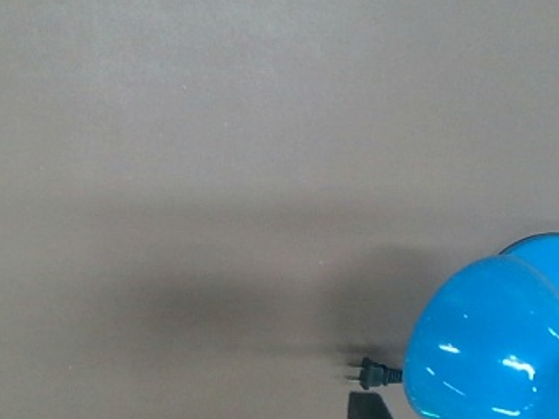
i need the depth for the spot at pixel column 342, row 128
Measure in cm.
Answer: 56.5 centimetres
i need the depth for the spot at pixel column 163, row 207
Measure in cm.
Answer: 56.3 centimetres
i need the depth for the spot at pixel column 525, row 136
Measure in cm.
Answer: 58.2 centimetres
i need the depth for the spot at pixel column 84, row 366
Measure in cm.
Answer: 58.5 centimetres
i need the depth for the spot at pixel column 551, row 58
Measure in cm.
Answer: 57.1 centimetres
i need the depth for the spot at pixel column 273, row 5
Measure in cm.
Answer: 53.9 centimetres
